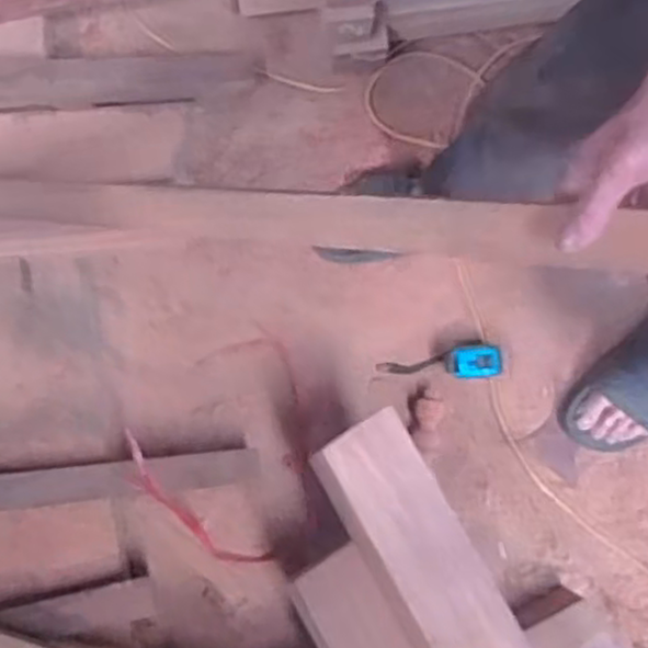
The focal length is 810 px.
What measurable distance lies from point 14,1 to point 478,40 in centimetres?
65.0

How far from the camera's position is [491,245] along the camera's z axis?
0.577 m

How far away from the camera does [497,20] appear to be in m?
1.134

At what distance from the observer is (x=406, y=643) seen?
0.899m

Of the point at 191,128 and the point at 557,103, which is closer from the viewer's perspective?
the point at 557,103

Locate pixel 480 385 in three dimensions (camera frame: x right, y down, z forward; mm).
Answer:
(207, 80, 1096)

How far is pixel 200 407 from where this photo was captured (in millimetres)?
1085

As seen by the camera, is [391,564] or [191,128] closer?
[391,564]

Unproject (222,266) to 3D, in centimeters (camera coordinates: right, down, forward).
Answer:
(-14.1, -7.9, 111.2)

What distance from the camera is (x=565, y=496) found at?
3.592 feet

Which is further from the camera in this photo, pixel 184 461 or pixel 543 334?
pixel 543 334

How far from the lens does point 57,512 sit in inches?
39.88

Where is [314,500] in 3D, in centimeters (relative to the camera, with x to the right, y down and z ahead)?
(-1.4, 22.8, 106.7)

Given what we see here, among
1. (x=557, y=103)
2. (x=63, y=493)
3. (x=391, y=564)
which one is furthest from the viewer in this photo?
(x=63, y=493)

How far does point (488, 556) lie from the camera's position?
106.6cm

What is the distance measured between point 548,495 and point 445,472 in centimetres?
14.2

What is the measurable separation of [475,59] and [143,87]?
0.481 meters

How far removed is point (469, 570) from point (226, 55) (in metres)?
0.742

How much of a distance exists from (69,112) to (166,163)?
14.3cm

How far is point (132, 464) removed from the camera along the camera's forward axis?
0.973 metres

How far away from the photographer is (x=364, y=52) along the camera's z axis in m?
1.081

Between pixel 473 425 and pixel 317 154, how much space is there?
0.430 metres

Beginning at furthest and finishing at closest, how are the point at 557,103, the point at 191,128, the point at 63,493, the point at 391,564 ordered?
the point at 191,128 → the point at 63,493 → the point at 391,564 → the point at 557,103
